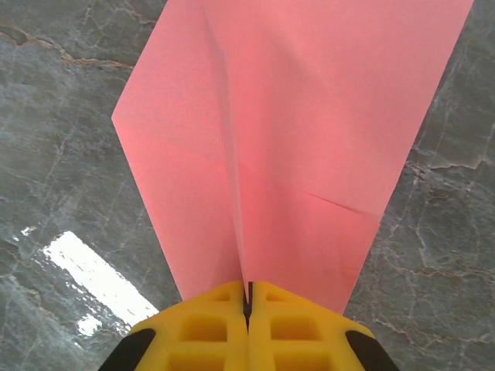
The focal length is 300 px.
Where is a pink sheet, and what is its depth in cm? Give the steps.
Pixel: (268, 116)
Edges: (135, 69), (397, 178)
Size in the image = √((397 - 135)² + (178 - 69)²) = 284 px
Actual size ≈ 9.6 cm
Distance = focal length × actual size / size in the image = 300 × 9.6 / 284 = 10.1 cm
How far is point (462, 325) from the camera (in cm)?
10.0
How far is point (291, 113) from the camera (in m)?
0.102
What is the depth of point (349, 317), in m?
0.099
